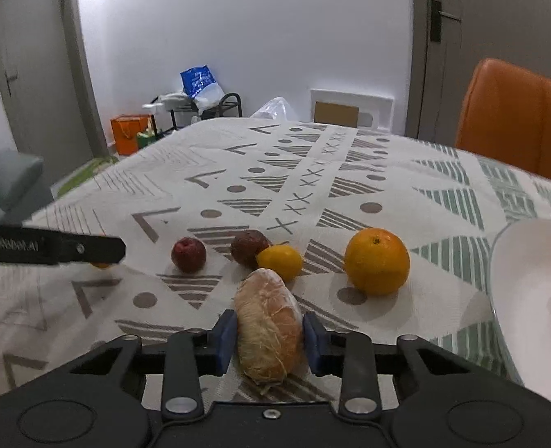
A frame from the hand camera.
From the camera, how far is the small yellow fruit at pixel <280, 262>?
187 millimeters

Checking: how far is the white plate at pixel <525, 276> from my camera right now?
161 millimeters

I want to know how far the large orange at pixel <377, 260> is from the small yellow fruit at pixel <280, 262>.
58 millimeters

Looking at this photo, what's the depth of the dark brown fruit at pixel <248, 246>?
199 millimeters

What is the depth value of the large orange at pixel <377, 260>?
169 millimeters

